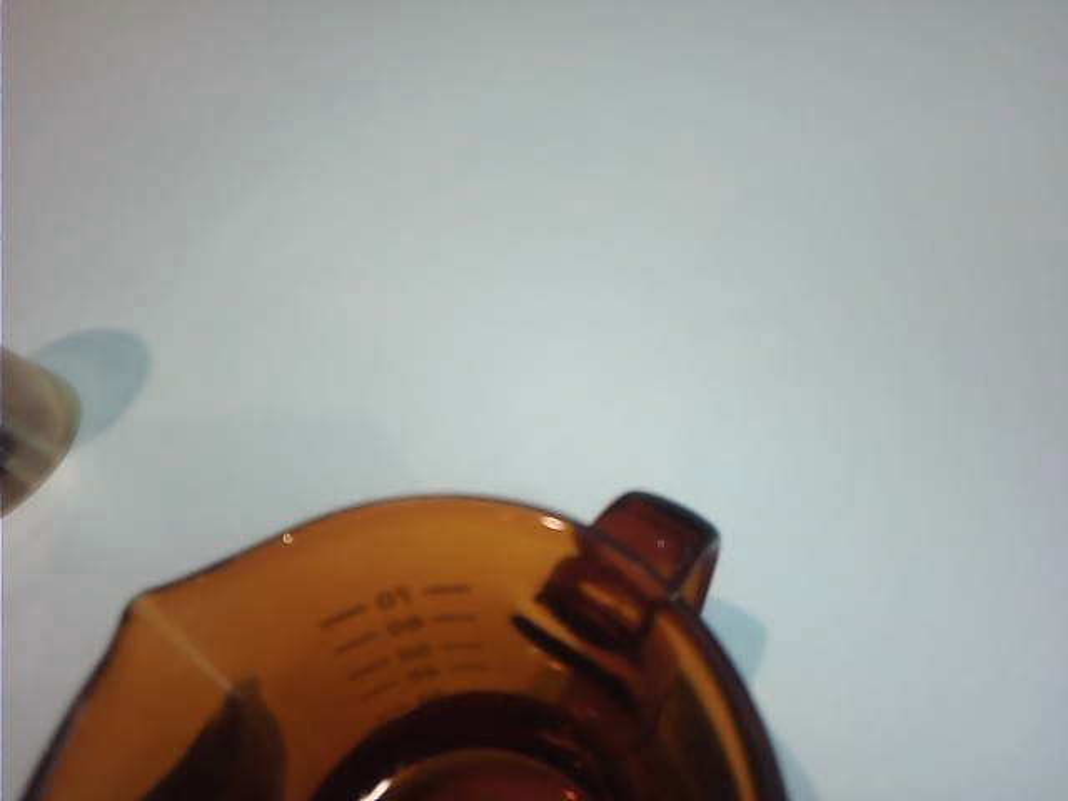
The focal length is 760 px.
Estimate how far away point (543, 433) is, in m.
0.162
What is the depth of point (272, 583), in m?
0.081
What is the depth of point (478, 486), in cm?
15.6
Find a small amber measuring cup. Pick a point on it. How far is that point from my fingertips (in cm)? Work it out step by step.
Where the fingertips would meet: pixel (472, 693), depth ~ 9.6 cm
Small amber measuring cup: pixel (433, 670), depth ~ 9.5 cm
Ahead = object depth - fingertip depth = 9.5 - 9.6 = -0.1 cm
Right of the fingertips ~ -0.5 cm
Down from the fingertips ~ -0.3 cm
Distance = sqrt(ahead**2 + right**2 + down**2) = sqrt((-0.1)**2 + (-0.5)**2 + (-0.3)**2) = 0.6 cm
